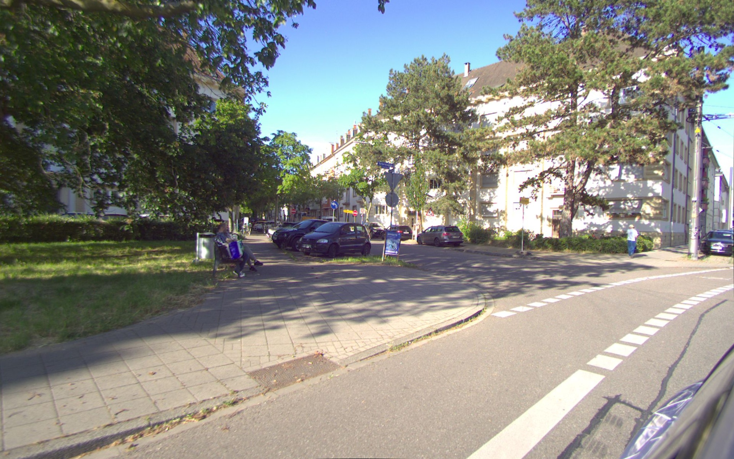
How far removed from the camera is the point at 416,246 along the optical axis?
25.1 meters

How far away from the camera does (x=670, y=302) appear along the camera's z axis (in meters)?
7.78

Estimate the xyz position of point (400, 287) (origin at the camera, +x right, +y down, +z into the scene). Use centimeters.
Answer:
(89, 137, 868)

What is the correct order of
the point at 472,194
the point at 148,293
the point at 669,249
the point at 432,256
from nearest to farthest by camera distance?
1. the point at 148,293
2. the point at 432,256
3. the point at 669,249
4. the point at 472,194

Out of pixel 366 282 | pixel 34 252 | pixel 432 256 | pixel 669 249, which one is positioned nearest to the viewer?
pixel 366 282

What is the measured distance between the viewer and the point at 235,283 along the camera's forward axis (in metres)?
7.96

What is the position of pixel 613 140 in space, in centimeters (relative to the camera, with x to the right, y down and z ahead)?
(1522, -491, 2293)

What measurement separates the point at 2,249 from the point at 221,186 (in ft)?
32.3

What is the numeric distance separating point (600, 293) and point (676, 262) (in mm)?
12909

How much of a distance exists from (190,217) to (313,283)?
312 inches

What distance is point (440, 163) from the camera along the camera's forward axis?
34.0 m

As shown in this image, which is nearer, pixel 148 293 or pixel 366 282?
pixel 148 293

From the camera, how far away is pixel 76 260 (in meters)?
11.3

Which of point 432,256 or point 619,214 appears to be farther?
point 619,214

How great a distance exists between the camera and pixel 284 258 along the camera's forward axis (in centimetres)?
1394

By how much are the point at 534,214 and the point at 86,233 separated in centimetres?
3627

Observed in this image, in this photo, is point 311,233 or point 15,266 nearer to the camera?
point 15,266

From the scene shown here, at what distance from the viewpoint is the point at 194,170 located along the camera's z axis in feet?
36.2

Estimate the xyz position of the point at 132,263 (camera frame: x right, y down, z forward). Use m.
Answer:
(-6.56, 1.05, 10.84)

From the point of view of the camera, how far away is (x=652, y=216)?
30.7 meters

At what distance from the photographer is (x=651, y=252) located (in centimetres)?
2338

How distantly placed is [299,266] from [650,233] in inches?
1085

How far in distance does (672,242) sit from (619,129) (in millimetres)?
19029
